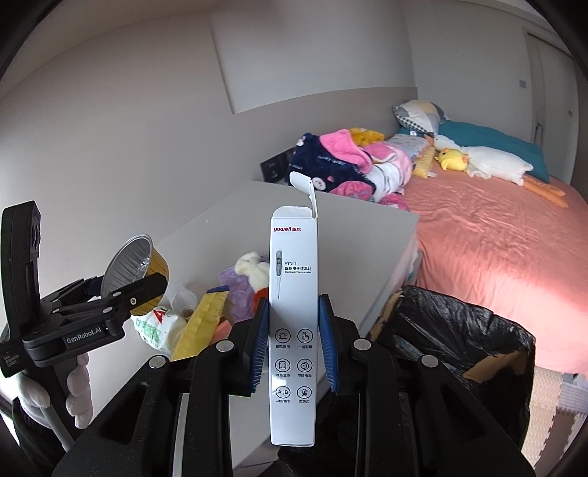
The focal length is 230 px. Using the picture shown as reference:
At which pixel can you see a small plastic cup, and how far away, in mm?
(184,301), 293 mm

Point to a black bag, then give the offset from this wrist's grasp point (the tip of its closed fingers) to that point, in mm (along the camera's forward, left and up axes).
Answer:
(452,330), offset (201, -300, -123)

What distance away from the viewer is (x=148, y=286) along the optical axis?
14.3cm

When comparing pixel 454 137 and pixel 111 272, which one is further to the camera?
pixel 454 137

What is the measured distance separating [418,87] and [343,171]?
2.48 m

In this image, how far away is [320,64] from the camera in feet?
2.33

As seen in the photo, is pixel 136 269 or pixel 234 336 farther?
pixel 136 269

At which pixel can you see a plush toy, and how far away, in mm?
[254, 272], 306 mm

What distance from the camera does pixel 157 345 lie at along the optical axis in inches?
9.51

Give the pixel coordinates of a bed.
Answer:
[496,242]

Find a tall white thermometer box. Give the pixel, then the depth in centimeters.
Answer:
(293, 316), 11.3 centimeters

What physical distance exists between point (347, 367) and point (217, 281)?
32.6 centimetres

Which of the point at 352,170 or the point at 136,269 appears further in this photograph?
the point at 352,170

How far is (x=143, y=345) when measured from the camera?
0.900 ft

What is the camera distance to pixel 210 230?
0.49 m

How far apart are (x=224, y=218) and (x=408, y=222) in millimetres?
402

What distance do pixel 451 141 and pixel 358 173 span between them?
1193 mm

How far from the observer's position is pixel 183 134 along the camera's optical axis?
1.509 ft

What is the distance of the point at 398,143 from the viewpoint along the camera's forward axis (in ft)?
4.17

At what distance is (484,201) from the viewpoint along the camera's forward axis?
0.81m

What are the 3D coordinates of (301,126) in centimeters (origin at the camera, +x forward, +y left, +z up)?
(75.8, -2.6, 44.9)

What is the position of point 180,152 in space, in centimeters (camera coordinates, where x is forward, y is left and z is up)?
(47.4, 28.0, 23.5)
